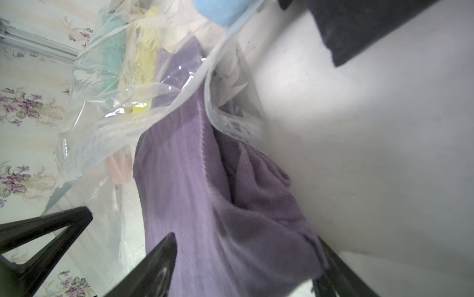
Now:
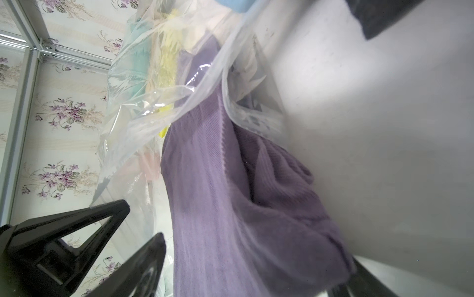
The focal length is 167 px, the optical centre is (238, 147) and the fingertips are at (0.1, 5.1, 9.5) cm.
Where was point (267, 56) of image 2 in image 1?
[249, 64]
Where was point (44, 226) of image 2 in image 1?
out of view
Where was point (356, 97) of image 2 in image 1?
[327, 114]
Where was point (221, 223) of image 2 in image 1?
[200, 228]
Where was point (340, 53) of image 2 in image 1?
[313, 74]
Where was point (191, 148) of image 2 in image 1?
[168, 151]
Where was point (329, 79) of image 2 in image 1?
[304, 95]
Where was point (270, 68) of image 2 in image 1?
[252, 76]
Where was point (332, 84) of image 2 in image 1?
[307, 101]
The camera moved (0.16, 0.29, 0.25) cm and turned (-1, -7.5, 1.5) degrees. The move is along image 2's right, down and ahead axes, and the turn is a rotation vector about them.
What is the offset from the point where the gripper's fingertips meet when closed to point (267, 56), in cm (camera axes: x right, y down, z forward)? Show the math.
Match in image 1: (249, 64)
Lens distortion: small
Without the rotation = (249, 64) rotated by (1, 7.5, -1.5) degrees = (269, 58)
Disparity in x = 269 - 267 = 2 px, too small to triangulate
Estimated depth ~ 11.8 cm
Right of the camera ~ 2.0 cm
Down from the camera ~ -6.0 cm
Offset = (right, down, depth) - fingertips = (2.0, -6.0, 11.8) - (0.1, 5.1, 9.5) = (1.9, -11.1, 2.3) cm
Between the fingers? no
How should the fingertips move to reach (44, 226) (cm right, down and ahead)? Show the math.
Match in image 1: out of view, so can't triangulate
Estimated depth ~ 15.5 cm
Right of the camera ~ -18.2 cm
Down from the camera ~ 6.8 cm
Offset = (right, down, depth) - fingertips = (-18.2, 6.8, 15.5) - (0.1, 5.1, 9.5) = (-18.3, 1.7, 6.0) cm
Between the fingers? no
